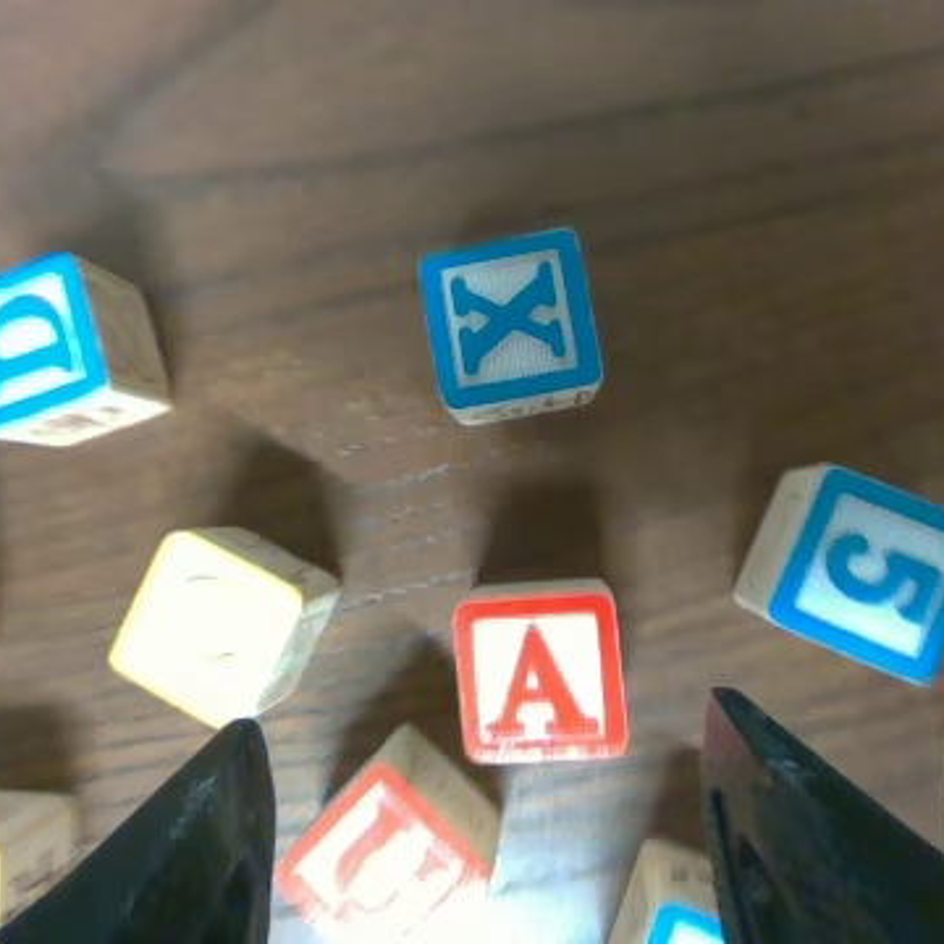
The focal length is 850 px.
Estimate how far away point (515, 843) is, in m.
0.183
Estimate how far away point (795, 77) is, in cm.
18.6
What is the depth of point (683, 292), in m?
0.186
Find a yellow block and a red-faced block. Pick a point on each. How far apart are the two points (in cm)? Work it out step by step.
Yellow block: pixel (234, 604), depth ≈ 16.1 cm
Red-faced block: pixel (536, 633), depth ≈ 15.4 cm
Difference across the image ≈ 5.7 cm
Depth difference = 16.1 − 15.4 = 0.7 cm
Straight-line distance = √(difference across the image² + depth difference²) = √(5.7² + 0.7²) = 5.7 cm
